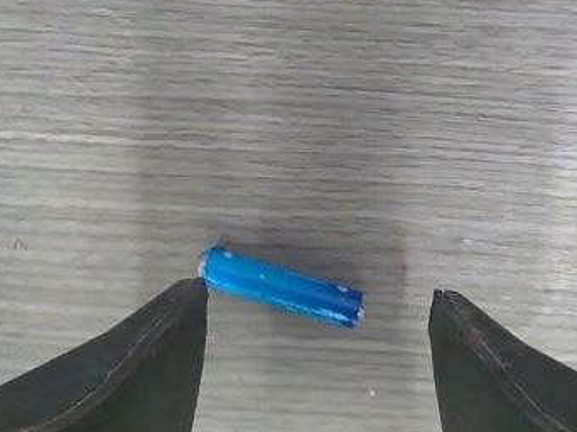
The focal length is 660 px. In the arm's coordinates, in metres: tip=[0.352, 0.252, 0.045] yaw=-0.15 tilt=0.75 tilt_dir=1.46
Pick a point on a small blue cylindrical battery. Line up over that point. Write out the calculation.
Small blue cylindrical battery: at (255, 280)
Going straight down, the gripper lands at: (320, 284)
Offset right in the picture ≈ -0.016 m
Offset up in the picture ≈ 0.002 m
Picture right, in the arm's axes = (cos(yaw), sin(yaw)) = (cos(-0.15), sin(-0.15)) = (0.989, -0.149)
Picture up, in the arm's axes = (-sin(yaw), cos(yaw)) = (0.149, 0.989)
Move = offset right × picture right + offset up × picture up = -0.016 × (0.989, -0.149) + 0.002 × (0.149, 0.989) = (-0.016, 0.004) m
Goal = tip + move = (0.352, 0.252) + (-0.016, 0.004) = (0.336, 0.256) m
Distance to move = √((-0.016)² + 0.004²) = 0.016 m
Lined up before moving (within 0.02 m)? 0.016 < 0.02, so yes
